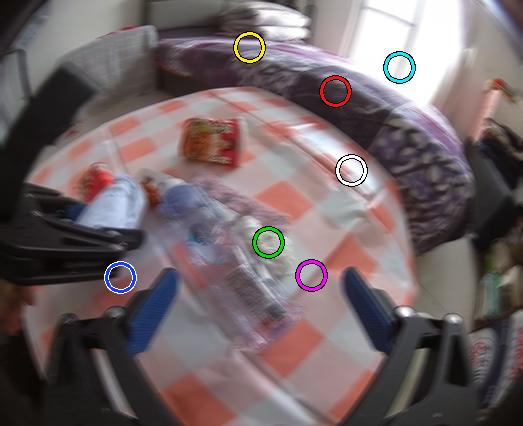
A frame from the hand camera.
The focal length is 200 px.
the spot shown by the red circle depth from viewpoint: 15.9 in
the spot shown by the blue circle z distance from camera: 6.3 in
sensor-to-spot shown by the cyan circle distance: 55.3 in
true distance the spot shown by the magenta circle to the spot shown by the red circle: 17.1 in
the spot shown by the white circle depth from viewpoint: 12.0 in
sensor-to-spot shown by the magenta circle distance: 7.6 in
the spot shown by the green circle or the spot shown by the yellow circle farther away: the spot shown by the yellow circle
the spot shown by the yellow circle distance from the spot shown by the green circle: 32.2 in
